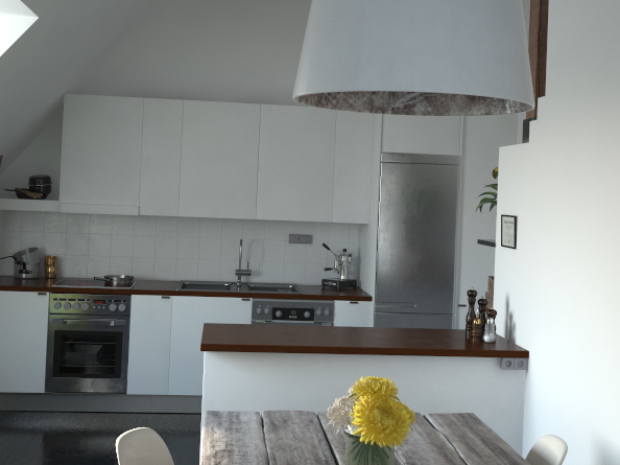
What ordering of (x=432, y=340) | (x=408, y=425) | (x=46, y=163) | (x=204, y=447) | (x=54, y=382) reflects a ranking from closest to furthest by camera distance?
(x=408, y=425) → (x=204, y=447) → (x=432, y=340) → (x=54, y=382) → (x=46, y=163)

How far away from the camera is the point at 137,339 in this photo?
693cm

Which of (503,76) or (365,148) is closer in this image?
(503,76)

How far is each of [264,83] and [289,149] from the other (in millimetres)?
760

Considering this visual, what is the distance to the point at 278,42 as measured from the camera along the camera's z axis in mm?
7661

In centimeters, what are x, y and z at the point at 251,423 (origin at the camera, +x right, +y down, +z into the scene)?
(-23, 74, 364)

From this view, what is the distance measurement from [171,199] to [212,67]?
4.00 ft

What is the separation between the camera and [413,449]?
335 cm

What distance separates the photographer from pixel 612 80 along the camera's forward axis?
3831 mm

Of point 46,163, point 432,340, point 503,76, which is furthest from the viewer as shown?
point 46,163

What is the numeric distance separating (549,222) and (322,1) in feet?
7.88

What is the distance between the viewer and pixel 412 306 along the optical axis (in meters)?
7.09

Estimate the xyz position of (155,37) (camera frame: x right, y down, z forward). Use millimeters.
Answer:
(-1276, -1606, 7567)

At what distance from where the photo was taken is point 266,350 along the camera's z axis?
4.67 m

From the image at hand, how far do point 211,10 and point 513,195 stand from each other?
3.54 meters

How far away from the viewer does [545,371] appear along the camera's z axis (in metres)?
4.55

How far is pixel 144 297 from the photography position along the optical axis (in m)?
6.92

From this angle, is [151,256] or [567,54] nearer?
[567,54]

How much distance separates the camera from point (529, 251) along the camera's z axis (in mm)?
4825

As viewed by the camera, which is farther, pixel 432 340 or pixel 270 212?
pixel 270 212

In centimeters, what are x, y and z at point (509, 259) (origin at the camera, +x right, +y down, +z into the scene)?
(112, 15, 516)

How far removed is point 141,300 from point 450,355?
2.92 meters

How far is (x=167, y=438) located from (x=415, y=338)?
213 centimetres
